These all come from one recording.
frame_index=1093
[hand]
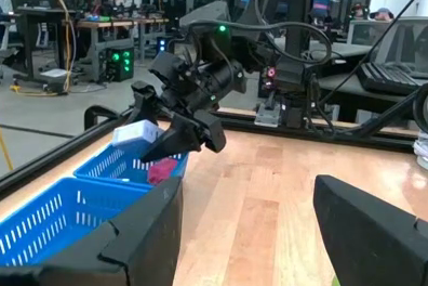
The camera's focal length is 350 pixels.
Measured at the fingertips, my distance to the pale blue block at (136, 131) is 378mm.
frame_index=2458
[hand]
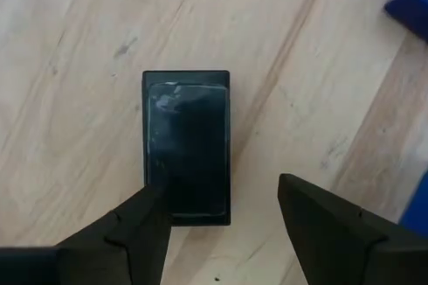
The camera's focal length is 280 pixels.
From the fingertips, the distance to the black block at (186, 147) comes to 21mm.
